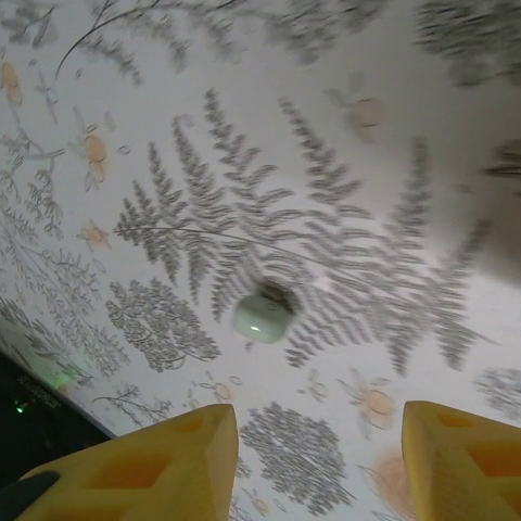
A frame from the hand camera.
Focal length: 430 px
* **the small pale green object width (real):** 20 mm.
